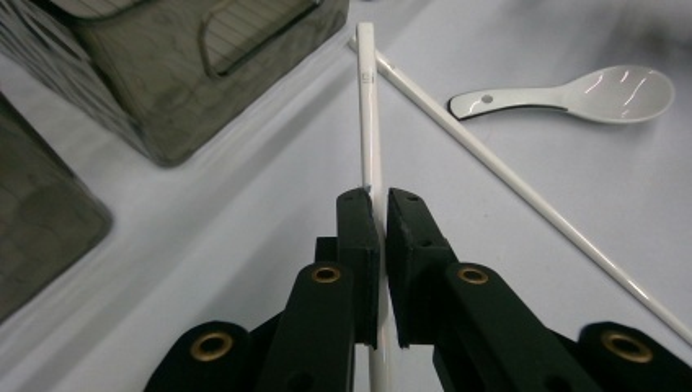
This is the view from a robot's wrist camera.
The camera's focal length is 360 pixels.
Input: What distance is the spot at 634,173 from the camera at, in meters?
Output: 0.203m
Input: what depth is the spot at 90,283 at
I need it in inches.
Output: 5.5in
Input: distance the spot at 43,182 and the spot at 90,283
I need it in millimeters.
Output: 50mm
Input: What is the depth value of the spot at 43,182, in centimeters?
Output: 10.7cm
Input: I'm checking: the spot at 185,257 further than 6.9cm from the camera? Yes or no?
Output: Yes
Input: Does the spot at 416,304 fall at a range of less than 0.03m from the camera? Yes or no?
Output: No
